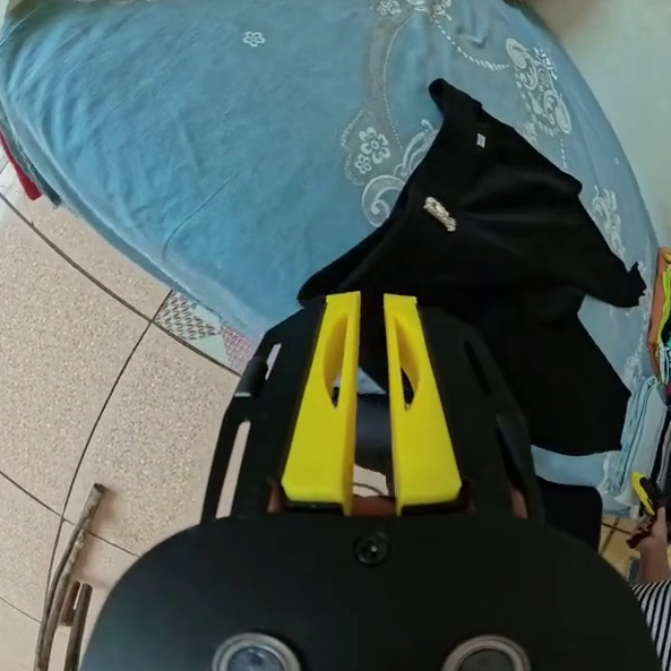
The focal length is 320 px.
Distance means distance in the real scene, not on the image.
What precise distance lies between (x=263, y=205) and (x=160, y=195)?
85 mm

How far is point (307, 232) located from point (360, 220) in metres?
0.055

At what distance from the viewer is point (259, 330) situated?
0.981ft

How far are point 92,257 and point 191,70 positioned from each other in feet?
1.942

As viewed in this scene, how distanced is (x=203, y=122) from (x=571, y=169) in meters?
0.645

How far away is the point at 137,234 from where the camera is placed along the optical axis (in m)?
0.231

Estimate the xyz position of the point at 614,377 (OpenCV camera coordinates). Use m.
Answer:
(0.642, 0.113, 0.557)

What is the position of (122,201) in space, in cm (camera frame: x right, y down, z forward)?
(-17.5, -10.2, 21.3)

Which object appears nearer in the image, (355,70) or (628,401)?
(355,70)

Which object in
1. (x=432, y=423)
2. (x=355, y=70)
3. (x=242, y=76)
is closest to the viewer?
(x=432, y=423)

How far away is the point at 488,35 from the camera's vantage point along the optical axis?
356mm

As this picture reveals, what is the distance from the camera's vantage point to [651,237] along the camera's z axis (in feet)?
2.348

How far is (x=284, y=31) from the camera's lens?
232mm

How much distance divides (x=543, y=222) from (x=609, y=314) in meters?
0.350

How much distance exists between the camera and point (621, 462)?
0.608 metres

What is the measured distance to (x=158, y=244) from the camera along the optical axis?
0.774 feet

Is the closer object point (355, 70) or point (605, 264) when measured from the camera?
point (355, 70)

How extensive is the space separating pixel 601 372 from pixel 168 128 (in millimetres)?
799

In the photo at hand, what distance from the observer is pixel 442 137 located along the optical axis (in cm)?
29.9

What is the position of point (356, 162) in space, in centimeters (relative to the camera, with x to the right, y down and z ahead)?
(1.8, -16.5, 27.6)

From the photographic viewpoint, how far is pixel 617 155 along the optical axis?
0.571 m

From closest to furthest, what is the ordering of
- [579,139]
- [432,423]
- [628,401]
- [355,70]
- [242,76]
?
[432,423]
[242,76]
[355,70]
[579,139]
[628,401]

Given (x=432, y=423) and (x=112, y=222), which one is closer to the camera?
(x=432, y=423)
